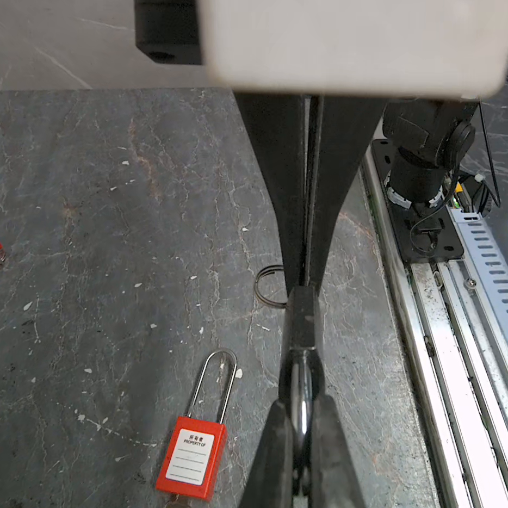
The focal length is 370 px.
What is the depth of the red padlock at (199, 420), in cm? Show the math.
True size: about 3.6 cm
Edges: (181, 416), (225, 428)
Apparent size = sqrt((225 - 181)^2 + (428 - 416)^2) = 46 px
Depth = focal length * true size / apparent size = 370 * 3.6 / 46 = 29.0 cm
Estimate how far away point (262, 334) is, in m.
0.353
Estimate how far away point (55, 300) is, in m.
0.371
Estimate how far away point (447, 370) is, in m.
0.334
